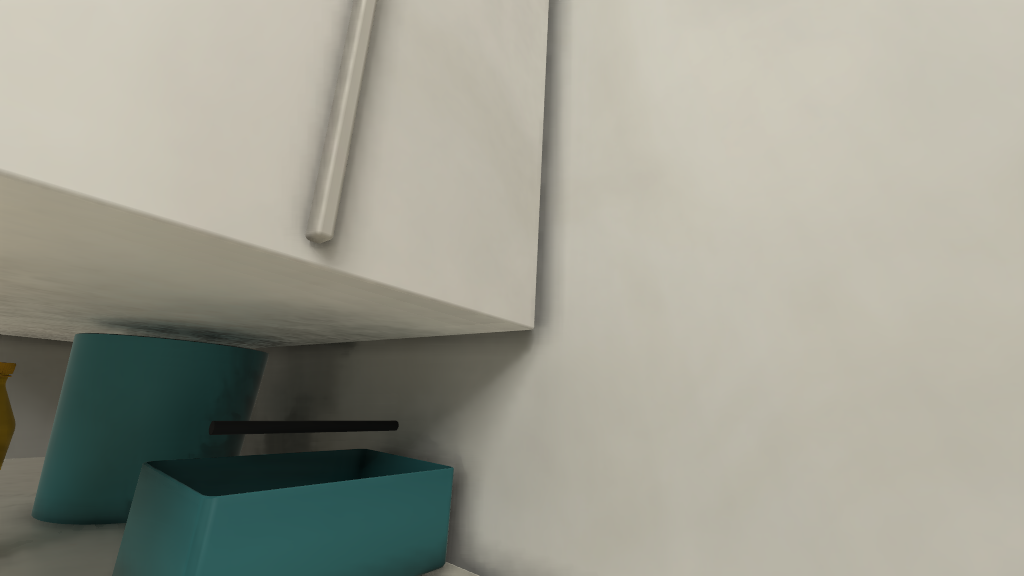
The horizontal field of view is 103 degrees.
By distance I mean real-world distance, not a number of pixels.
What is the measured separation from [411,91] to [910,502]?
1.981 ft

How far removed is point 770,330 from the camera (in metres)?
0.43

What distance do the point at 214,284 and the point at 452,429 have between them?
0.40 meters

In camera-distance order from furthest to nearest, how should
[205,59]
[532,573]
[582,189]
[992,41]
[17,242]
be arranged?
[582,189] → [532,573] → [992,41] → [17,242] → [205,59]

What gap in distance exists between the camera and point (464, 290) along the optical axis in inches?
18.92

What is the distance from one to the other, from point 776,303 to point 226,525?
0.59m

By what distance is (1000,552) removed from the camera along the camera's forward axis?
30.8 centimetres

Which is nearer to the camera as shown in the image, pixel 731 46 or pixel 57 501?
pixel 731 46

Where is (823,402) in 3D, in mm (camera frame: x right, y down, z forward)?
(298, 110, 393)

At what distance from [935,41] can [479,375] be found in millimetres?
665

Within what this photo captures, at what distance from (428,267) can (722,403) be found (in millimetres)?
351

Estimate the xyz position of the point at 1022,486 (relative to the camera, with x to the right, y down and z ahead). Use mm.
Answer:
(385, 150, 309)

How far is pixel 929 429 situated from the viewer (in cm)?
34.6

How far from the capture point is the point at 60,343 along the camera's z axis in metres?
1.33

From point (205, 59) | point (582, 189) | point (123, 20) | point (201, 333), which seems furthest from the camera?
point (201, 333)

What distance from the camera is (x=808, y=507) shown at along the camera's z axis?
38.1 centimetres

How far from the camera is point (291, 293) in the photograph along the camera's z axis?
0.45 m

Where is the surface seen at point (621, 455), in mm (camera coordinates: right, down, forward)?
(133, 203, 497)

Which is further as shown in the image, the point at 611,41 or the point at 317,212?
the point at 611,41

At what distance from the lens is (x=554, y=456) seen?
552 mm

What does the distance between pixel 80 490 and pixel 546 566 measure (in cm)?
75.4

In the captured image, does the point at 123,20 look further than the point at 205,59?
No

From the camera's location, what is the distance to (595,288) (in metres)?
0.57
